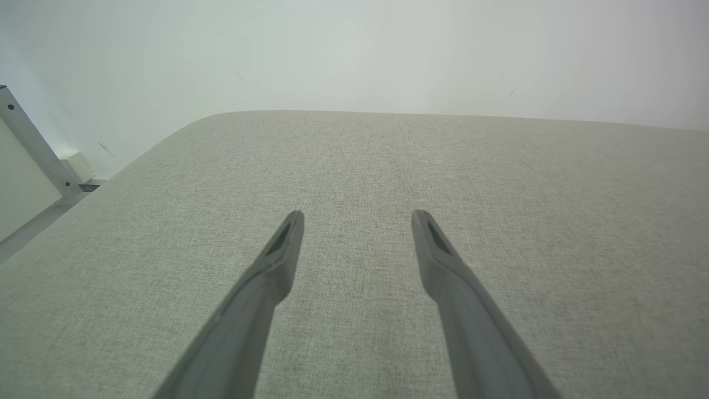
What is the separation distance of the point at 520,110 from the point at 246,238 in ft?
2.050

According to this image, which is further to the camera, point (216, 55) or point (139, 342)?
point (216, 55)

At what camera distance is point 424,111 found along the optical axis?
1.958ft

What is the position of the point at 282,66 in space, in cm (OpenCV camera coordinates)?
(-15.6, -30.8, 56.6)

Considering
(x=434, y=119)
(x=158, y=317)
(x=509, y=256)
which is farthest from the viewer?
(x=434, y=119)

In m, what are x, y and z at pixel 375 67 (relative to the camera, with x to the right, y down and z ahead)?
(0.041, -0.298, 0.554)

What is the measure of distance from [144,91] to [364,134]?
0.605 m

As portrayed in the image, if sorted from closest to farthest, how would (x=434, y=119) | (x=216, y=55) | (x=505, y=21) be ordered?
(x=434, y=119), (x=505, y=21), (x=216, y=55)

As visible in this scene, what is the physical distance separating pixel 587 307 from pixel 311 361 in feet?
0.571

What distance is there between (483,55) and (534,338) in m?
0.555

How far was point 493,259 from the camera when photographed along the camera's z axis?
19.1 cm

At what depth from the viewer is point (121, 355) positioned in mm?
150

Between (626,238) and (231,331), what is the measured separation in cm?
28.4

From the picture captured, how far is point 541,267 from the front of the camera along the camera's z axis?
0.608 ft

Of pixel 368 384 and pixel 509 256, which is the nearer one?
pixel 368 384

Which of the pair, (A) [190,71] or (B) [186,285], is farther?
(A) [190,71]

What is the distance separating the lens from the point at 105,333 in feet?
0.522

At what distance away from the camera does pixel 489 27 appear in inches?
19.55

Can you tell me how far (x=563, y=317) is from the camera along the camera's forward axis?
0.526 feet

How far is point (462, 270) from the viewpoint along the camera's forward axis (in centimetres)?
7.7

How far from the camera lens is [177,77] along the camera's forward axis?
1.936 ft

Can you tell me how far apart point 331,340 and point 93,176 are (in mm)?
985

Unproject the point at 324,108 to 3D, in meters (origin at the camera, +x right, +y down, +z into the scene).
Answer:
(-0.070, -0.232, 0.605)
